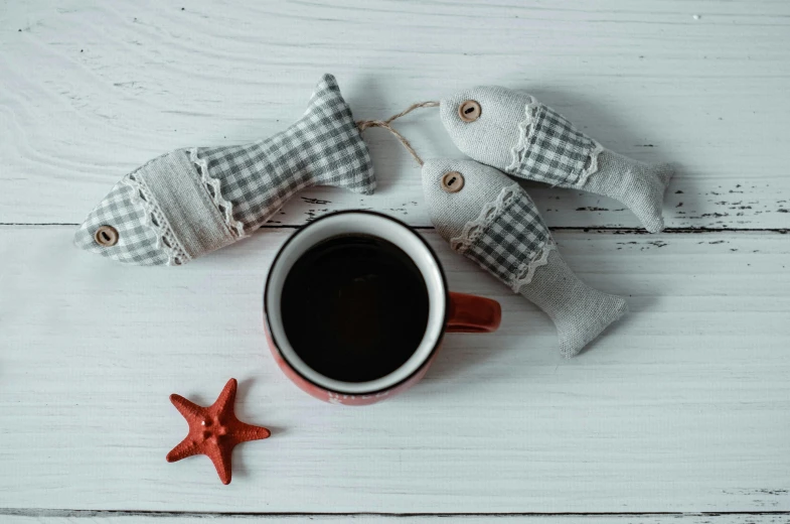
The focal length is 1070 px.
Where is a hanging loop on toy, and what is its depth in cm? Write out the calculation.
Pixel: (393, 130)
Edge pixels: (359, 129), (438, 105)
Span in the image = sqrt((438 - 359)^2 + (129 - 105)^2) = 83 px
Actual span ≈ 4.3 cm
Depth = focal length * actual span / span in the image = 1070 * 4.3 / 83 = 55.4 cm
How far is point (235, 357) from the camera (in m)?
0.557
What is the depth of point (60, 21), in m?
0.578
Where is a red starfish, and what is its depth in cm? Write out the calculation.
Pixel: (213, 430)
Edge pixels: (167, 453), (268, 429)
Span in the image = sqrt((268 - 167)^2 + (453 - 429)^2) = 104 px
Actual span ≈ 5.2 cm
Depth = focal length * actual span / span in the image = 1070 * 5.2 / 104 = 53.5 cm
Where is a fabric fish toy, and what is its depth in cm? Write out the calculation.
Pixel: (227, 187)
Edge pixels: (79, 246), (358, 133)
Span in the image = sqrt((358 - 79)^2 + (246 - 133)^2) = 301 px
Actual span ≈ 15.1 cm
Depth = focal length * actual span / span in the image = 1070 * 15.1 / 301 = 53.7 cm
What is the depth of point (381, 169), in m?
0.573
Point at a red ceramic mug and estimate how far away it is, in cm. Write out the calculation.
Pixel: (437, 307)
Edge pixels: (264, 307), (499, 309)
Span in the image = sqrt((499 - 264)^2 + (309 - 307)^2) = 235 px
Actual span ≈ 10.9 cm
Depth = focal length * actual span / span in the image = 1070 * 10.9 / 235 = 49.6 cm
